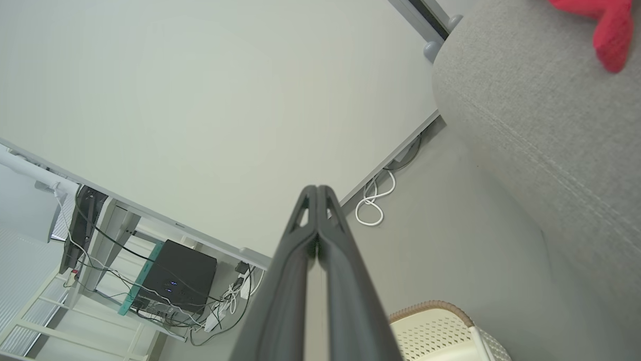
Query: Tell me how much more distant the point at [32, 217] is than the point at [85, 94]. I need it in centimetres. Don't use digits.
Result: Thirty-nine centimetres
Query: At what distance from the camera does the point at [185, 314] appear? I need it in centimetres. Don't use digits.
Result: One hundred seventy-eight centimetres
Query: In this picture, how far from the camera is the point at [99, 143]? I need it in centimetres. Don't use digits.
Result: Seventy-five centimetres
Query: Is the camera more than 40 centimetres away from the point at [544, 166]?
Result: No
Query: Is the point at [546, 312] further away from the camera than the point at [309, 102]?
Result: No
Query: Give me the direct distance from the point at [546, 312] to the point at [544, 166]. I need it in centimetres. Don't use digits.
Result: Thirty-six centimetres
